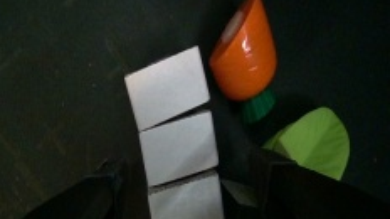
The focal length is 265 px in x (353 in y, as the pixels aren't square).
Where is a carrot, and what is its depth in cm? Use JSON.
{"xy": [244, 47], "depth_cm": 14.0}
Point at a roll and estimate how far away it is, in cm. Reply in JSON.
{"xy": [175, 126], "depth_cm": 13.4}
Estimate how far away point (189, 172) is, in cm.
13.6
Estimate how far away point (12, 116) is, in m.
0.16
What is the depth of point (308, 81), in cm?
18.1
